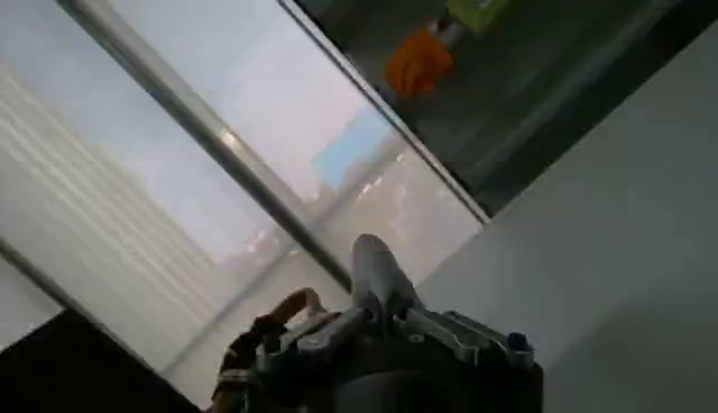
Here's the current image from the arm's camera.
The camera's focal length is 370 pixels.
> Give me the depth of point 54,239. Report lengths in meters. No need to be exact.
approximately 1.6m
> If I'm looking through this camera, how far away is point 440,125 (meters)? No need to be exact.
approximately 1.5m
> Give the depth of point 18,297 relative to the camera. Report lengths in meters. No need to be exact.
approximately 1.7m
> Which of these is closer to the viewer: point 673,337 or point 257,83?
point 673,337
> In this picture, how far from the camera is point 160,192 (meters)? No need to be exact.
approximately 1.6m
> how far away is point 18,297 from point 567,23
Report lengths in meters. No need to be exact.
approximately 2.6m
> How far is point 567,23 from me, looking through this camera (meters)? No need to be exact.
approximately 1.4m
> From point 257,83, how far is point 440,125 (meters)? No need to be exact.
approximately 0.7m
